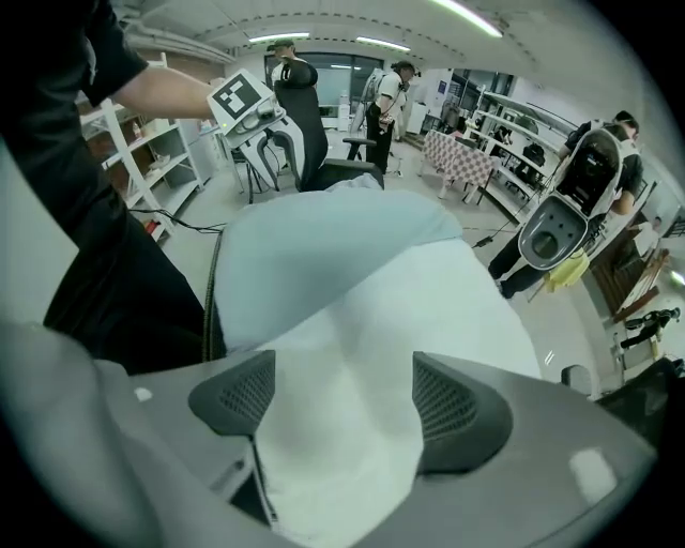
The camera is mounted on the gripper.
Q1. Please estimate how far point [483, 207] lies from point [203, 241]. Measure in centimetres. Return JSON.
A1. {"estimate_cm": 378.2}

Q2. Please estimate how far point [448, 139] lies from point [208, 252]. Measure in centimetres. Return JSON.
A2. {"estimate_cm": 298.4}

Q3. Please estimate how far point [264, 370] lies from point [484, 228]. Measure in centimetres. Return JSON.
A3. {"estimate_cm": 255.8}

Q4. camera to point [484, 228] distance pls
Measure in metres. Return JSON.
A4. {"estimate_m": 1.662}

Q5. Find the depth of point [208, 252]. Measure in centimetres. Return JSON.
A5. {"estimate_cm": 125.3}

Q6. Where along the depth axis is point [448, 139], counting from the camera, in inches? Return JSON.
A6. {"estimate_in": 56.6}

